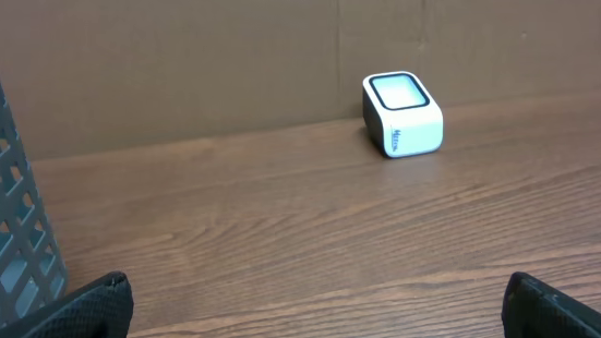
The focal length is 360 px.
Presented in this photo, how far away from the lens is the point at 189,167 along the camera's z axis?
20.95 inches

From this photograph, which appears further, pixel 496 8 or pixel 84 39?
pixel 496 8

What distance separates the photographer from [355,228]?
37.9cm

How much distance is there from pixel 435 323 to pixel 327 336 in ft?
0.278

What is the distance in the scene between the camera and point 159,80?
0.580 m

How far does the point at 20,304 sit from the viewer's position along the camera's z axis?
22.3 cm

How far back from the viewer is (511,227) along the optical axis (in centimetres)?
35.7

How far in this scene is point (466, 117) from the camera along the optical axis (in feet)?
1.996

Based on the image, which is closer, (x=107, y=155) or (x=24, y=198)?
(x=24, y=198)

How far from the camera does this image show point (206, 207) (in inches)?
17.18

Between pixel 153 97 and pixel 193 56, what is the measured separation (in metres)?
0.098

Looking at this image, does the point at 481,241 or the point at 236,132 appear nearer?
the point at 481,241

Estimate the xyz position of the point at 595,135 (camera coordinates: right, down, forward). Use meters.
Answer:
(0.441, -0.050, 0.511)

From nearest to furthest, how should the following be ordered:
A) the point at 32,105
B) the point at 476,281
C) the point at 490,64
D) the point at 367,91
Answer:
the point at 476,281 → the point at 367,91 → the point at 32,105 → the point at 490,64

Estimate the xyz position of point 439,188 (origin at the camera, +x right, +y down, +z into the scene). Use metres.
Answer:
(0.170, 0.023, 0.429)

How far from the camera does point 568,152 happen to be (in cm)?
47.7

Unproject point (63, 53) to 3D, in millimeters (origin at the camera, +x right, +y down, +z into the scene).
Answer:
(-362, -176, 547)

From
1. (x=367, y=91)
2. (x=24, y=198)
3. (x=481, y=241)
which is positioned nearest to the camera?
(x=24, y=198)

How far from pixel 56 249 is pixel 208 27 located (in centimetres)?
39.5

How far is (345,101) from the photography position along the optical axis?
633 mm

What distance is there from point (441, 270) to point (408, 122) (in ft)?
0.744

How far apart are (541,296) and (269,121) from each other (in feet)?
1.901

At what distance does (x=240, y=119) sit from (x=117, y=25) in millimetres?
232
